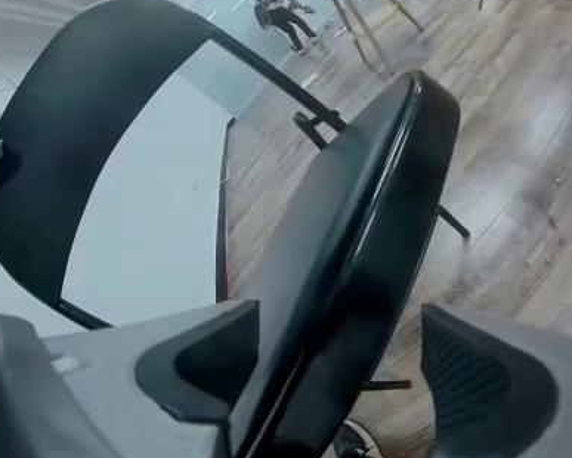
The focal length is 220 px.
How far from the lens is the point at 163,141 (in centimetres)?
217.7

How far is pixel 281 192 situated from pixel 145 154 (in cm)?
135.2

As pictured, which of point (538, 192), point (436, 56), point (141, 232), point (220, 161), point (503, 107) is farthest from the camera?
point (220, 161)

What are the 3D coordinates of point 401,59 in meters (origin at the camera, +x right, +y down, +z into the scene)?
(0.652, -1.009, 0.969)

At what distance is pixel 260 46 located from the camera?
3755mm

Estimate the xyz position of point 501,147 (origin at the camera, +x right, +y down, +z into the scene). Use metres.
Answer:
(0.625, -0.225, 0.430)

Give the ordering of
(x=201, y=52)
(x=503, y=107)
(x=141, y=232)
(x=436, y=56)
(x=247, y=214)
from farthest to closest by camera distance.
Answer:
(x=201, y=52)
(x=247, y=214)
(x=141, y=232)
(x=436, y=56)
(x=503, y=107)

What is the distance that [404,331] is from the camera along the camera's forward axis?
0.53 metres

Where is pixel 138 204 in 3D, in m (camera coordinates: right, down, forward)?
(-0.990, -0.133, 1.410)

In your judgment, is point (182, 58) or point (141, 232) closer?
point (182, 58)

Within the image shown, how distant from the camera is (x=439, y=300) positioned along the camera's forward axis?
48.1 centimetres

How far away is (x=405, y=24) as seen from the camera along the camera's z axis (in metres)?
1.09

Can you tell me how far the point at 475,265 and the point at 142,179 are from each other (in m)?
2.00

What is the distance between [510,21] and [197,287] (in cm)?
218.3

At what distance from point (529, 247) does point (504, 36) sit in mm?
979

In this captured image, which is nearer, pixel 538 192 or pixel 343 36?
pixel 538 192

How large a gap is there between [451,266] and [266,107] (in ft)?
10.31

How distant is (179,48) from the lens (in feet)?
0.77

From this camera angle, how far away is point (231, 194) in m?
2.19

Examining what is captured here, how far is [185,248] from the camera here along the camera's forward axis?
146.0cm

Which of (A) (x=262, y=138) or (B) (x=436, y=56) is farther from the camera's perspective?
(A) (x=262, y=138)

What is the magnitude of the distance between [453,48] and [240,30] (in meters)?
4.54

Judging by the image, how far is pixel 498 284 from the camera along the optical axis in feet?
1.22
